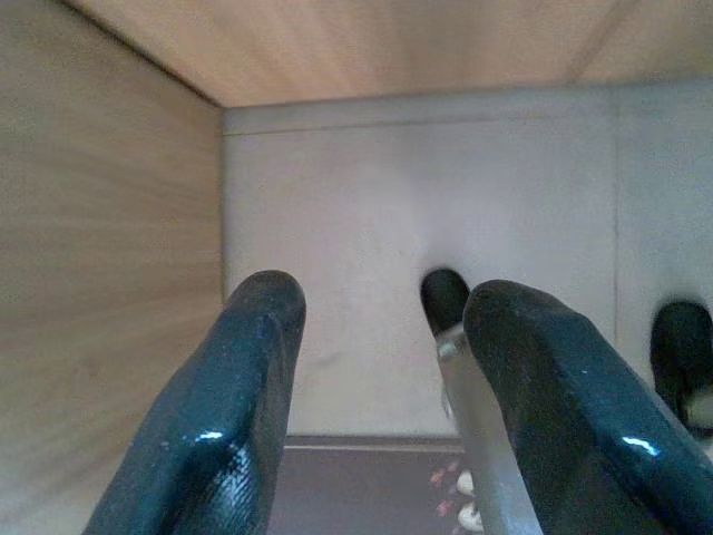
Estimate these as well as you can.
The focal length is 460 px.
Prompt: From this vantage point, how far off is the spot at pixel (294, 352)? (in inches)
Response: That's 3.5 in.

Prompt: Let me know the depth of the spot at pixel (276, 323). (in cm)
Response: The depth is 7.4 cm.

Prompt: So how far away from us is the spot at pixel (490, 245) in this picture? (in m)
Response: About 0.644 m from the camera.

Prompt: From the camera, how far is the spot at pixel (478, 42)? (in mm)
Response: Looks like 470 mm.

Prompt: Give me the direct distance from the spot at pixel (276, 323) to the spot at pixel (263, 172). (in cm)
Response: It comes to 64.1 cm.

